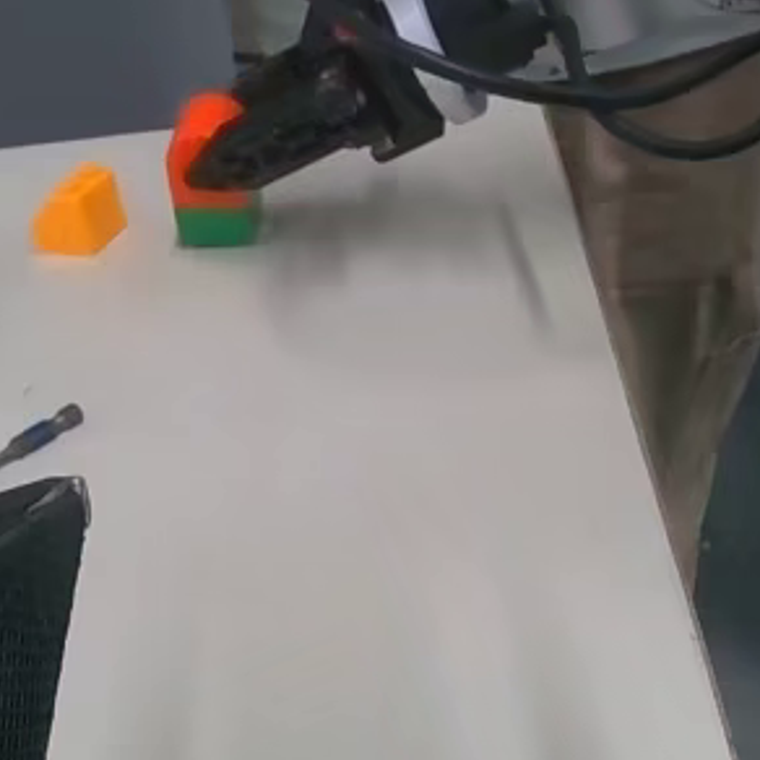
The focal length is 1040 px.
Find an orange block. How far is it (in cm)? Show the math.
Position in the image: (81, 217)
Edges: (47, 250), (115, 182)
Span in pixels = sqrt((115 - 47)^2 + (250 - 182)^2) = 96 px
Actual span ≈ 4.2 cm
Depth = focal length * actual span / span in pixels = 1040 * 4.2 / 96 = 45.5 cm
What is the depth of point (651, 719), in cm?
22.2
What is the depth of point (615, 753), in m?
0.22
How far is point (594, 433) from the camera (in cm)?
30.6
